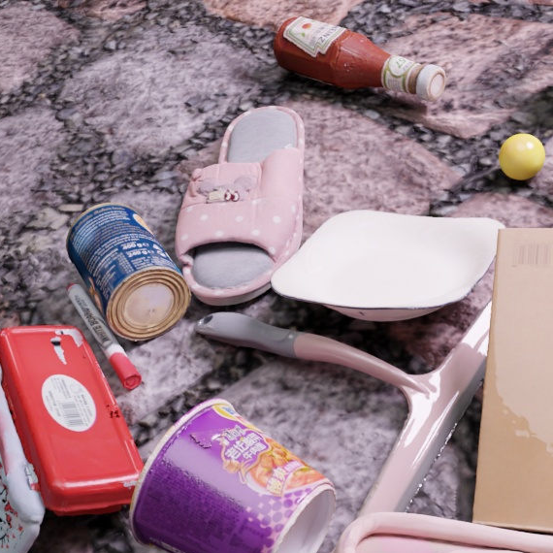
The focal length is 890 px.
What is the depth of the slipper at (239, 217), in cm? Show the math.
Edge pixels: (245, 111), (242, 303)
Real size across the view ≈ 17.9 cm
Size in pixels = √((245 - 242)² + (303 - 111)²) = 192 px
Distance from the camera = focal length · real size / size in pixels = 890 · 17.9 / 192 = 83.0 cm
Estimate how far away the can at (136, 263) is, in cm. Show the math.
Edge pixels: (88, 208), (166, 331)
Real size across the view ≈ 12.6 cm
Size in pixels = √((166 - 88)² + (331 - 208)²) = 146 px
Distance from the camera = focal length · real size / size in pixels = 890 · 12.6 / 146 = 76.8 cm
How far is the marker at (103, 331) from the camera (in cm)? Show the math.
Edge pixels: (72, 284), (136, 387)
Real size across the view ≈ 10.5 cm
Size in pixels = √((136 - 72)² + (387 - 284)²) = 121 px
Distance from the camera = focal length · real size / size in pixels = 890 · 10.5 / 121 = 77.2 cm
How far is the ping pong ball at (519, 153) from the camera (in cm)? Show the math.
Edge pixels: (521, 132), (521, 180)
Real size across the view ≈ 4.3 cm
Size in pixels = 180 - 132 = 48 px
Distance from the camera = focal length · real size / size in pixels = 890 · 4.3 / 48 = 79.7 cm
